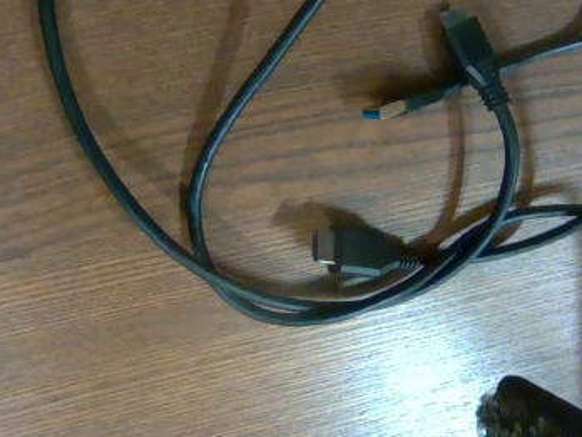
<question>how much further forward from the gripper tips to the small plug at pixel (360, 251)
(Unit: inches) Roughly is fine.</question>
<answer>5 in.</answer>
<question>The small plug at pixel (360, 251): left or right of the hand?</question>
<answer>Right.</answer>
